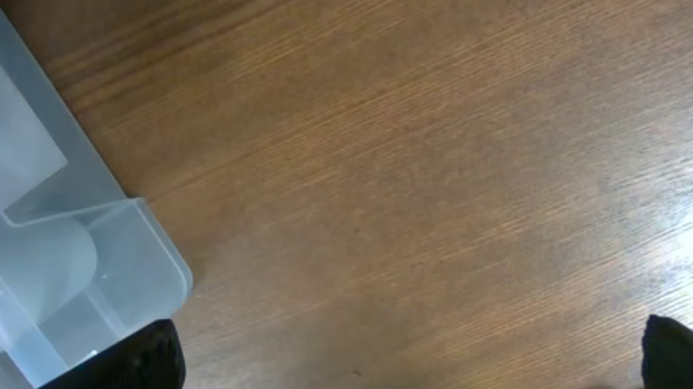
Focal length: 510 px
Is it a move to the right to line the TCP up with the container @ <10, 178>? no
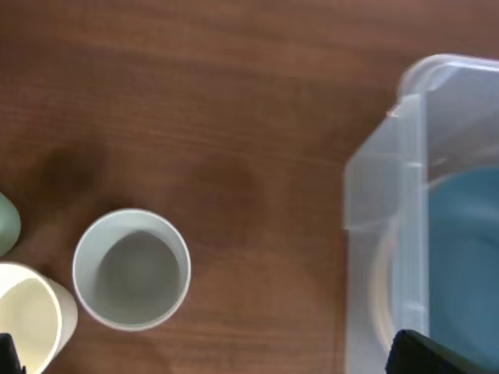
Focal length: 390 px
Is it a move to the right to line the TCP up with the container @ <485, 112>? yes
